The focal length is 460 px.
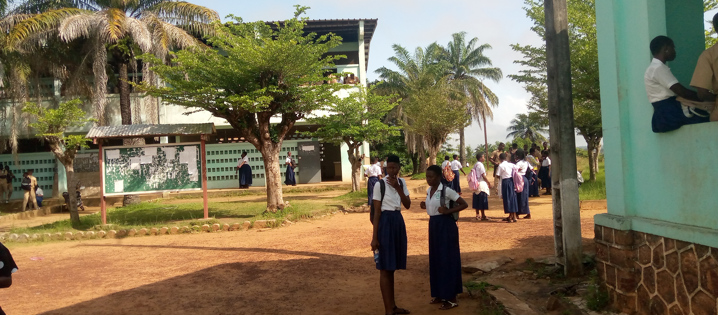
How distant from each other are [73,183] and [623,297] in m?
12.0

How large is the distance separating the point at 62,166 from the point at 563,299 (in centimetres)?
2039

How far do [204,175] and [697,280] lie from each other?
10284 millimetres

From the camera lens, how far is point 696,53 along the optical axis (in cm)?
383

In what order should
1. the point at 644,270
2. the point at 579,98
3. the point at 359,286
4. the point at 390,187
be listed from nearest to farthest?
the point at 644,270
the point at 390,187
the point at 359,286
the point at 579,98

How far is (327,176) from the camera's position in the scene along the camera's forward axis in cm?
2708

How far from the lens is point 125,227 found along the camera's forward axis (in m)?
10.7

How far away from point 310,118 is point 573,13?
899 centimetres

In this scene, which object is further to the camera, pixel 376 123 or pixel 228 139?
pixel 228 139

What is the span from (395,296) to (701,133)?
11.1ft

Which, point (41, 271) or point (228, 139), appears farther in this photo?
point (228, 139)

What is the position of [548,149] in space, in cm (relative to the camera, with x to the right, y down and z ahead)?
(651, -28, 1563)

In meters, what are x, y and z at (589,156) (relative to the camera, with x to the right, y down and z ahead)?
(8.93, -0.05, 17.66)

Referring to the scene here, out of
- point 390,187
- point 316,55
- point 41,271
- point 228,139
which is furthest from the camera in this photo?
point 228,139

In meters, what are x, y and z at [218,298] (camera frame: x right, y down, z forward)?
(-1.68, 1.69, 5.48)

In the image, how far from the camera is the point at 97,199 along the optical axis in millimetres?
17625

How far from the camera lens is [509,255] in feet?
22.2

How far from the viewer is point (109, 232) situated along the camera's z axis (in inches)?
407

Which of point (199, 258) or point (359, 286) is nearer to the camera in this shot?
point (359, 286)

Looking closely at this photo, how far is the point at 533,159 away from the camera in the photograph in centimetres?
1283

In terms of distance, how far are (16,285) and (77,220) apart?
5502 mm

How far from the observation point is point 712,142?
299cm

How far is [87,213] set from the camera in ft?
49.4
